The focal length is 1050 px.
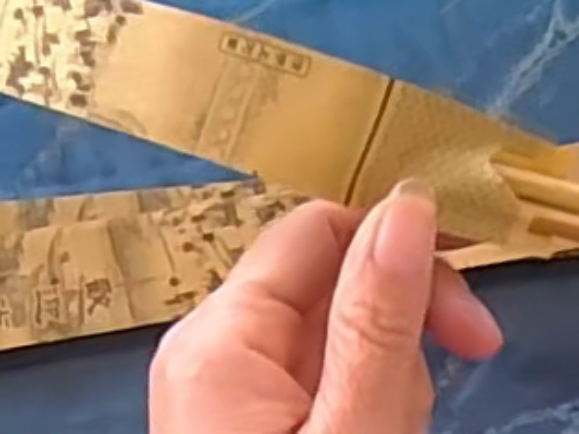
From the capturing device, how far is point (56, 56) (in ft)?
0.805

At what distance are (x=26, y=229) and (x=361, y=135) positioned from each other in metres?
0.113

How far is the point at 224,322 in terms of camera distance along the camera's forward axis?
0.715 feet

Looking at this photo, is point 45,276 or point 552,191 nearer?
point 552,191

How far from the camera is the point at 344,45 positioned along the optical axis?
0.331 m

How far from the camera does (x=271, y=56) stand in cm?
22.8

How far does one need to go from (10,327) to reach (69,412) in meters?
0.030

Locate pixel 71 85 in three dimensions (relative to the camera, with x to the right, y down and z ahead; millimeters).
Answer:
(-51, -31, 242)

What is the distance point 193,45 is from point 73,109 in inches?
1.31

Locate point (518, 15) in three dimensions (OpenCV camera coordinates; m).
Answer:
(0.073, -0.065, 0.338)

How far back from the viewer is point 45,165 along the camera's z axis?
319 millimetres

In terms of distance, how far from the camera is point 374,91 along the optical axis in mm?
229

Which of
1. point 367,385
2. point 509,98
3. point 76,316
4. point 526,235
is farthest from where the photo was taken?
point 509,98

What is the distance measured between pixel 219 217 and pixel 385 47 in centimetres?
8.2

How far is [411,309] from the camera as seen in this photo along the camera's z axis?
0.715 feet

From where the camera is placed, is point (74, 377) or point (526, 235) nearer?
point (526, 235)

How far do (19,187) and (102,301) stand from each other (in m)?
0.055

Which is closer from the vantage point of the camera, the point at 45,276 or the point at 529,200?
the point at 529,200

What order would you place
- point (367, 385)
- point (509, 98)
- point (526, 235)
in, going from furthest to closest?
point (509, 98), point (526, 235), point (367, 385)

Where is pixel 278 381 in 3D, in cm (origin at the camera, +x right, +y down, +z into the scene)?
(-0.2, 3.4, 21.8)

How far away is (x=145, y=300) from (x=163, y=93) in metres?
0.078

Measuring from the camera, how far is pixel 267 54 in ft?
0.749

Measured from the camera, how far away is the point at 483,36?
336 mm
